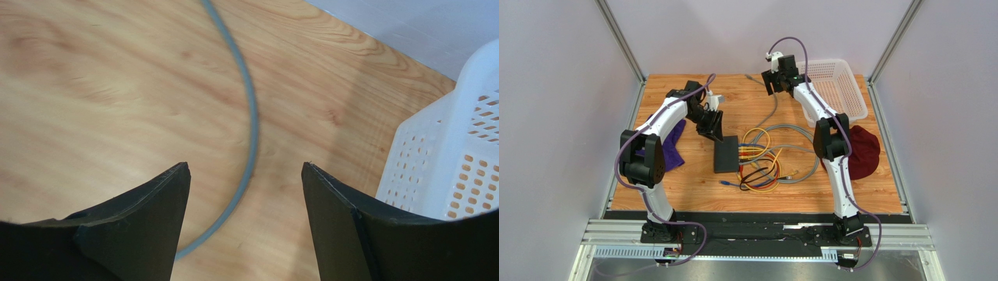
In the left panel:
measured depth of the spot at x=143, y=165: 0.220 m
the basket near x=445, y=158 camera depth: 0.143 m
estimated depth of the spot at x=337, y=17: 0.237 m
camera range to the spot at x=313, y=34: 0.236 m
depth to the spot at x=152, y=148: 0.221 m
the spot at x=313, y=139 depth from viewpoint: 0.234 m
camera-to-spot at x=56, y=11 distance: 0.217 m
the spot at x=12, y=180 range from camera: 0.210 m
